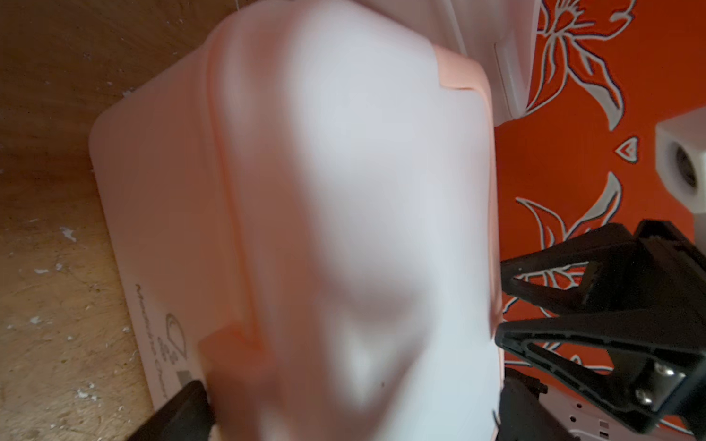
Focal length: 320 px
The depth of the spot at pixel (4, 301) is 13.7 cm.
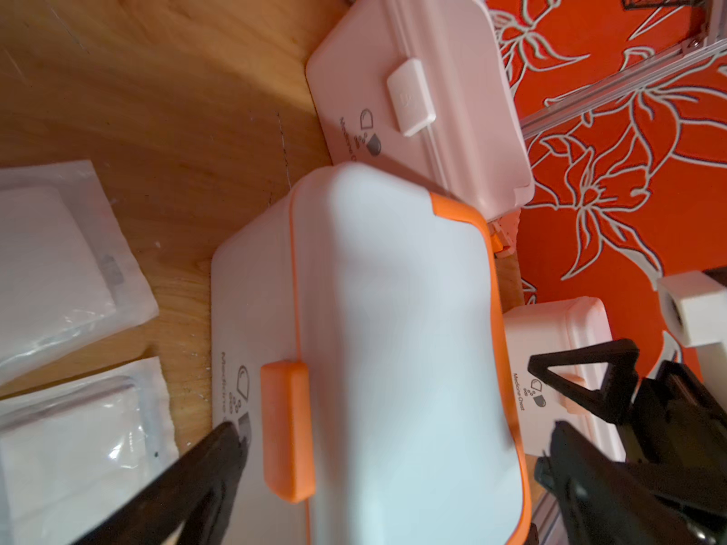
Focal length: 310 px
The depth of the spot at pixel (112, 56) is 22.0 cm.
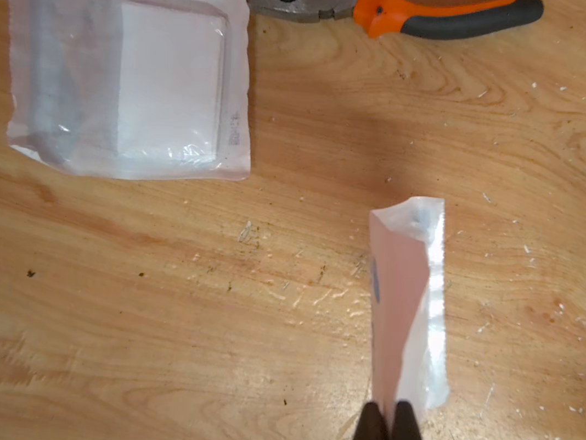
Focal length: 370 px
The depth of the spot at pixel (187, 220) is 23.1 cm.
